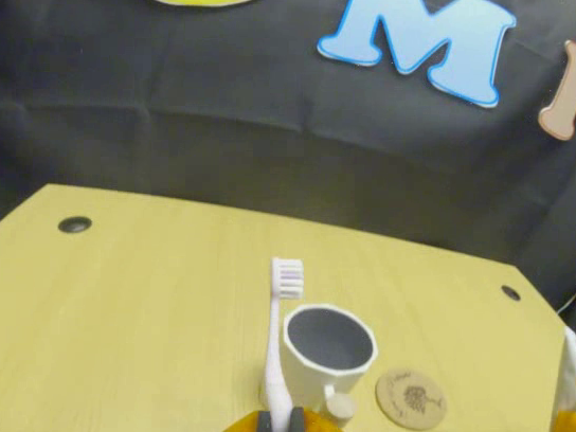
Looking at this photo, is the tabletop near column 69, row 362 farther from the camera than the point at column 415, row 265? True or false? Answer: false
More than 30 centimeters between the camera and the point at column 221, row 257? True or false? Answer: true
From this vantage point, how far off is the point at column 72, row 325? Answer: roughly 30.2 centimeters
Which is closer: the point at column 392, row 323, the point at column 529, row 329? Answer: the point at column 392, row 323
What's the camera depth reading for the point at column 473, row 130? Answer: roughly 61.7 centimeters
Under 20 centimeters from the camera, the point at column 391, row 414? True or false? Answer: false
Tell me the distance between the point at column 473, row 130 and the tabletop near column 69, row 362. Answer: roughly 79.7 centimeters
